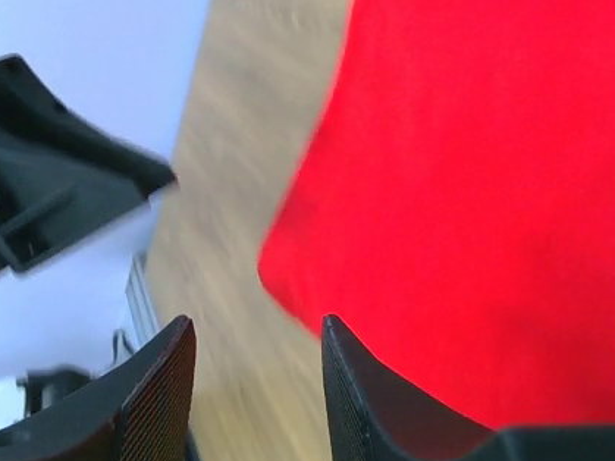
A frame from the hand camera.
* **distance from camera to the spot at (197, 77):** 67cm
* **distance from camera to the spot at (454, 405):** 25cm
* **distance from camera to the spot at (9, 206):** 28cm
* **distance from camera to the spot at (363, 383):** 10cm
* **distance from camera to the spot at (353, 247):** 32cm
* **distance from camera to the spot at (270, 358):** 42cm
